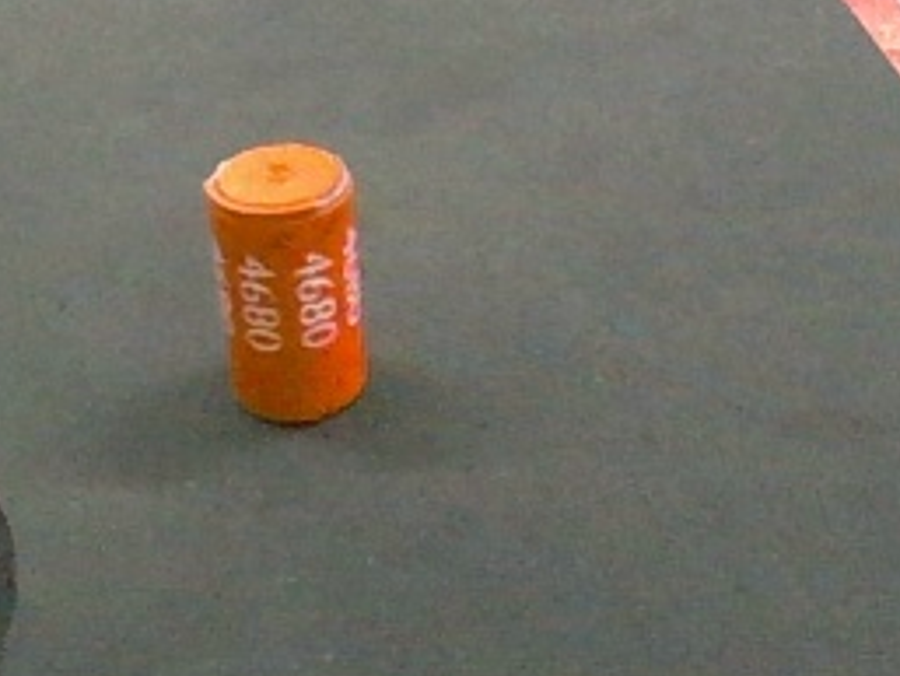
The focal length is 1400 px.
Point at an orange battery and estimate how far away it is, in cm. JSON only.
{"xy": [281, 201], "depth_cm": 40.6}
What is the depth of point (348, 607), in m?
0.382
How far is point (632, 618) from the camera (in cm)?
37.5
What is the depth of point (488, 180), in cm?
58.1
